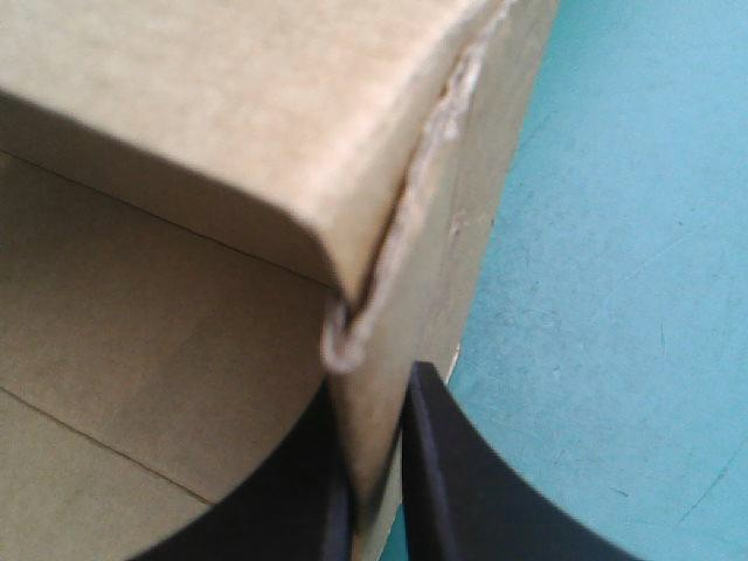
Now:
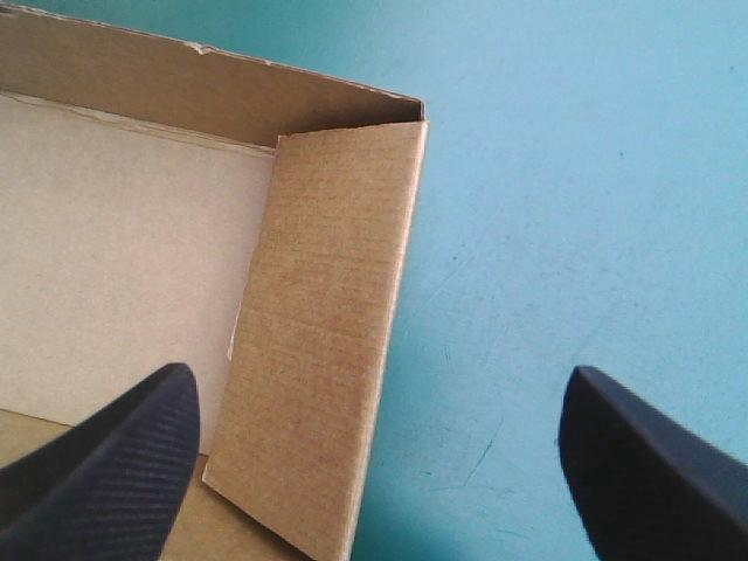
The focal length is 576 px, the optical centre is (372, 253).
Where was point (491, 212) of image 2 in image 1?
[732, 179]
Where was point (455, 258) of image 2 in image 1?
[681, 223]
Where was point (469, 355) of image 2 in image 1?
[695, 344]
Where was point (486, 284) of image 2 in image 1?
[723, 261]
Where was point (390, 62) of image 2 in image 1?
[614, 18]
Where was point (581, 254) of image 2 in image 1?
out of view
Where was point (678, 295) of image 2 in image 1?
out of view
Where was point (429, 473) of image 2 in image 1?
[625, 494]
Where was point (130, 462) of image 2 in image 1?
on the gripper
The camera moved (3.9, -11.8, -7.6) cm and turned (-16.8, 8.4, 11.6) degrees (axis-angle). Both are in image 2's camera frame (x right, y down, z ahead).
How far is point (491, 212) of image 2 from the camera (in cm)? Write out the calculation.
In image 1: (732, 179)
Lens distortion: small
Without the rotation = (732, 179) rotated by (16.8, -8.4, -11.6) degrees = (614, -58)
Shift in y = -58 - 212 = -270 px
Pixels from centre = -58 - 253 = -311 px
Depth = (focal length * move down - pixels from centre * move ahead) / shift = (576 * (-11.8) - (-311) * (-7.6)) / (-270) = (-6796.8 - 2363.6) / (-270) = -9160.4 / (-270) = 33.9 cm
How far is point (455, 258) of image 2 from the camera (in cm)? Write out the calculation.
In image 1: (681, 223)
Lens distortion: small
Without the rotation = (681, 223) rotated by (16.8, -8.4, -11.6) degrees = (568, -1)
Shift in y = -1 - 258 = -259 px
Pixels from centre = -1 - 253 = -254 px
Depth = (focal length * move down - pixels from centre * move ahead) / shift = (576 * (-11.8) - (-254) * (-7.6)) / (-259) = (-6796.8 - 1930.4) / (-259) = -8727.2 / (-259) = 33.7 cm
